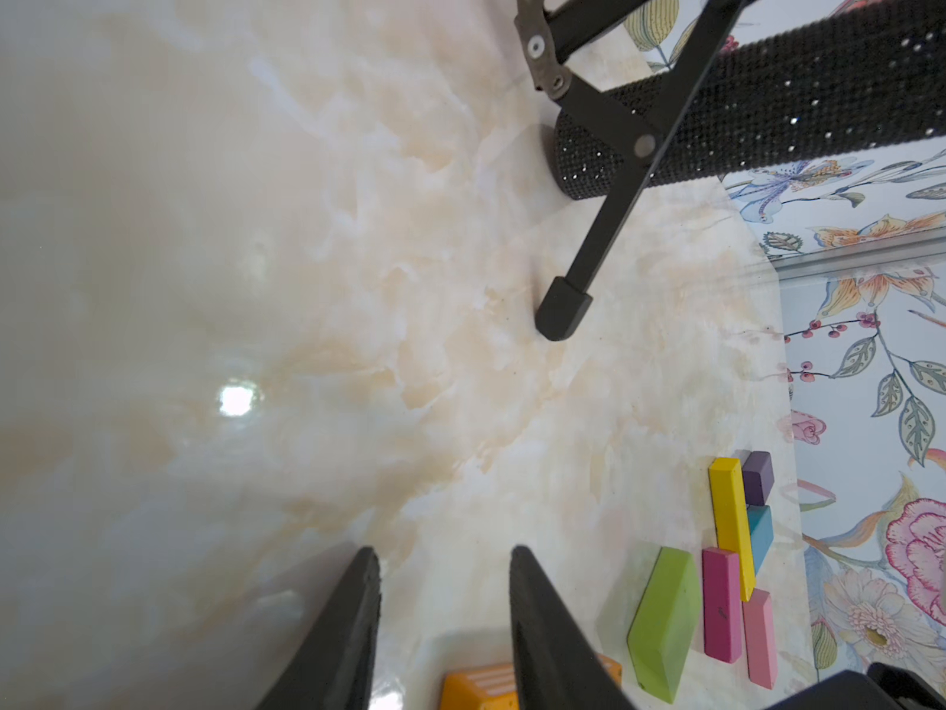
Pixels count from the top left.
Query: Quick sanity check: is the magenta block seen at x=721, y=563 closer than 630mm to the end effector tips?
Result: yes
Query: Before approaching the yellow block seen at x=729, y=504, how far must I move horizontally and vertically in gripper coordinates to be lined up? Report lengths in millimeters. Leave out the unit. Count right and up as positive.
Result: (208, -140)
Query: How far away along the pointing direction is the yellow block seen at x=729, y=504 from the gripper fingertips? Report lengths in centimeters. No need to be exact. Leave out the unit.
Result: 15
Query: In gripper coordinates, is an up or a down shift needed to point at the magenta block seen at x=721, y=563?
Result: down
